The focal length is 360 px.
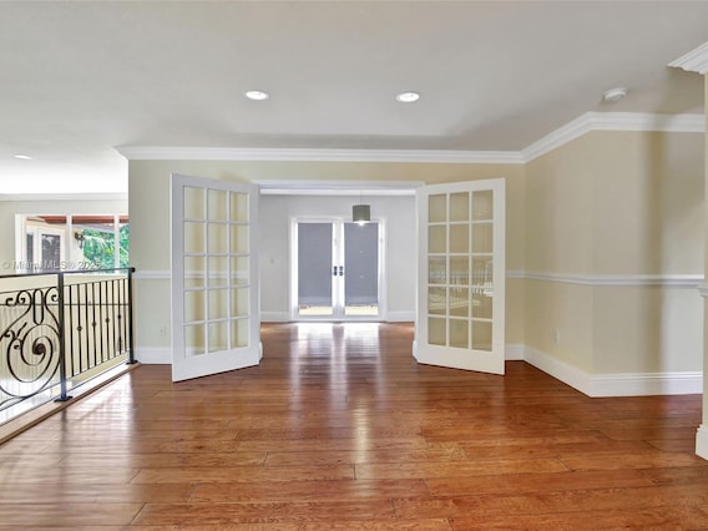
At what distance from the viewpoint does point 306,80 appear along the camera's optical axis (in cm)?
239

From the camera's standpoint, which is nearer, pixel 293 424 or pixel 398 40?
pixel 398 40

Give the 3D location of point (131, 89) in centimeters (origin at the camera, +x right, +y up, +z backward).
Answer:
(-157, 124, -246)

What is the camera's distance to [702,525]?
1638 mm

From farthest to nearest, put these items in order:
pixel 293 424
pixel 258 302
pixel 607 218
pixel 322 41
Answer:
pixel 258 302, pixel 607 218, pixel 293 424, pixel 322 41

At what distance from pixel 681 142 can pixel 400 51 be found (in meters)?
2.68

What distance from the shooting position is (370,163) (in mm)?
4010

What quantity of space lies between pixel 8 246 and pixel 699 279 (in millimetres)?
9728

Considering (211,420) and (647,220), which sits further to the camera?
(647,220)

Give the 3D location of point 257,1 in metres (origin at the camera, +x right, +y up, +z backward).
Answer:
(-0.45, 1.23, -1.65)

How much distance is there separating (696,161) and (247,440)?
164 inches

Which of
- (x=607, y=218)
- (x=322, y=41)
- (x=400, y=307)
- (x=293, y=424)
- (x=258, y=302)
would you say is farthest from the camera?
(x=400, y=307)

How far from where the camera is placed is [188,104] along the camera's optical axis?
2.72 metres

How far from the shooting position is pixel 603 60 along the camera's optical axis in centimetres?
222

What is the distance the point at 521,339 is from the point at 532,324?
0.26 meters

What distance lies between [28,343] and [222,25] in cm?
709

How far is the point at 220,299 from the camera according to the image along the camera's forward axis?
3769mm

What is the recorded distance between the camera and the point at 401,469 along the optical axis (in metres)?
1.99

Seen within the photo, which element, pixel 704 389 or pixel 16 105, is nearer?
pixel 704 389

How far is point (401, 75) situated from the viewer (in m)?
2.35

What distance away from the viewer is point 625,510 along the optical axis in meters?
1.72

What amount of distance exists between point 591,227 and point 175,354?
153 inches

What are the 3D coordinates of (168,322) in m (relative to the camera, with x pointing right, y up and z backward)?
(-2.08, -0.63, -3.93)
